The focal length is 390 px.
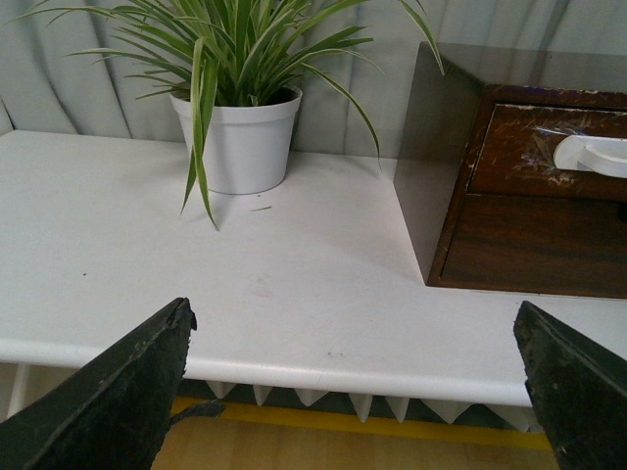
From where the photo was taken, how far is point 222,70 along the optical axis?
481 mm

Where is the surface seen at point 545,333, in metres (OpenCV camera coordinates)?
(0.051, 0.021, 0.086)

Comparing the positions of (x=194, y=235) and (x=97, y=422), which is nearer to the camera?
(x=97, y=422)

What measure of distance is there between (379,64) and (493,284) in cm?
37.7

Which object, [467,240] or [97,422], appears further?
[467,240]

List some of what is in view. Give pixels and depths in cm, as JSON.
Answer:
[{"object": "yellowish floor", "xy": [323, 446], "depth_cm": 102.7}]

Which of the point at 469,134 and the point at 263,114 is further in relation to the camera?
the point at 263,114

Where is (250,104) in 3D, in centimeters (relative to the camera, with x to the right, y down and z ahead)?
(-8.2, -17.9, 51.2)

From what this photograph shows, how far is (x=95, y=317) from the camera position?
353mm

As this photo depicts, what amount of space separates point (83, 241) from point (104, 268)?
66 millimetres

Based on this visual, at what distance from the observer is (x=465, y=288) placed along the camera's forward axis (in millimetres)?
408

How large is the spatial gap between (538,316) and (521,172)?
0.286 m

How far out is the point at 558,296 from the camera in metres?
0.409

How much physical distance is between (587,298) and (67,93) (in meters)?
0.818

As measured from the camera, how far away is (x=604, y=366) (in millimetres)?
74

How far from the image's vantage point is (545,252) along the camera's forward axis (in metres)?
0.376

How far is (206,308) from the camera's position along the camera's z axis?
0.370 m

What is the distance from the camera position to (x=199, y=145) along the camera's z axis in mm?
421
